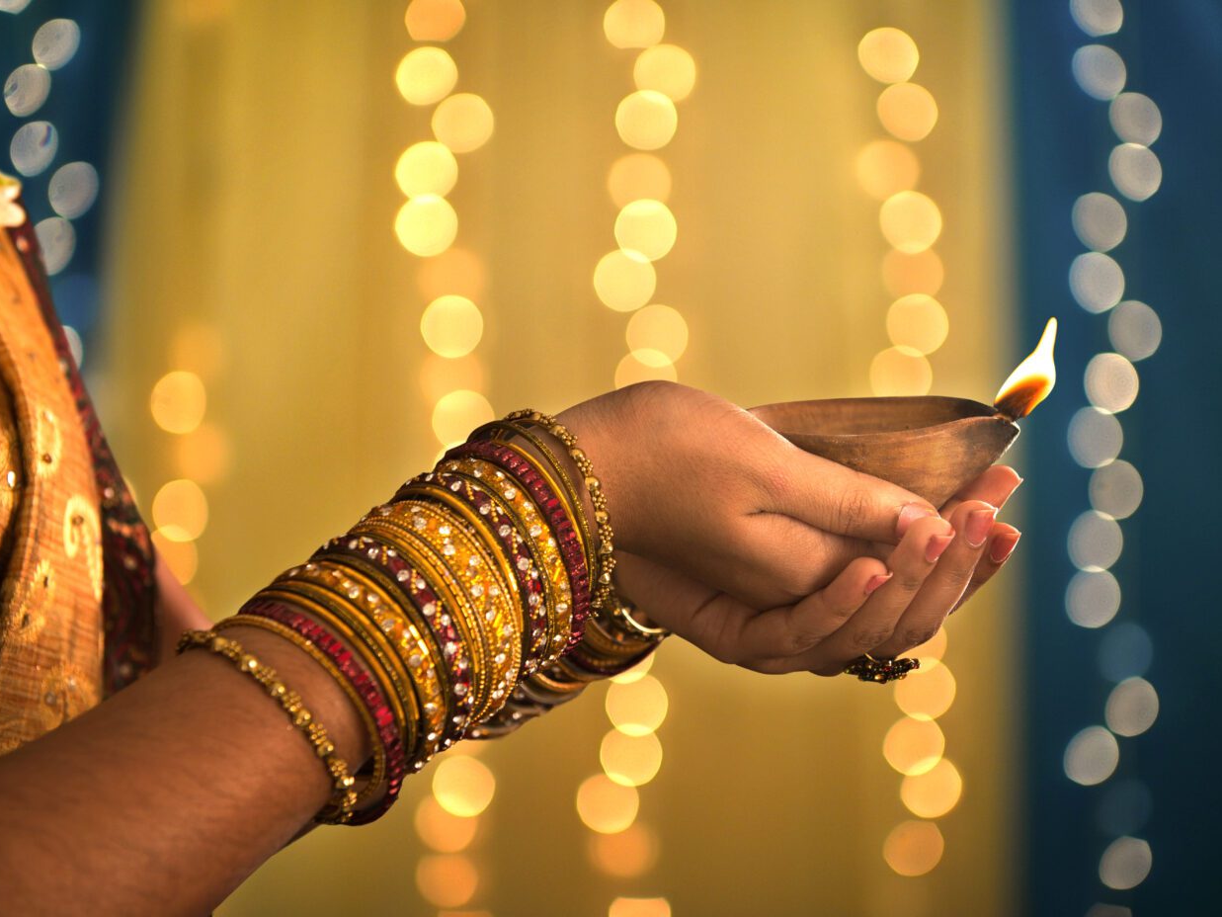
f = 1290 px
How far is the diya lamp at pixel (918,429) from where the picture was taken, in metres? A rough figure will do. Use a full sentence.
The diya lamp at pixel (918,429) sits 0.52 m from the camera.

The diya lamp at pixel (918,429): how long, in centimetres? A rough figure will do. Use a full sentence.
In the real world, the longest dimension of the diya lamp at pixel (918,429) is about 12 cm.

